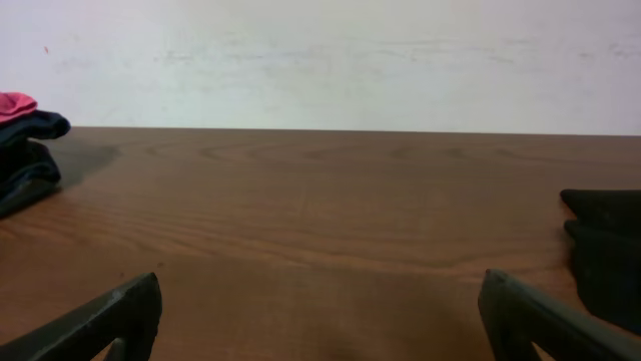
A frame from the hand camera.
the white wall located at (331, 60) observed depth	55.1 cm.
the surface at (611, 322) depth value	25.5 cm.
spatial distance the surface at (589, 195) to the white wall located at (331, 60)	40.9 cm.
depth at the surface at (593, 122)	52.5 cm.
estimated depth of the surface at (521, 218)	37.0 cm.
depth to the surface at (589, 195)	38.3 cm.
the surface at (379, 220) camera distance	38.2 cm.
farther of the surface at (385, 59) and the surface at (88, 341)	The surface at (385, 59).
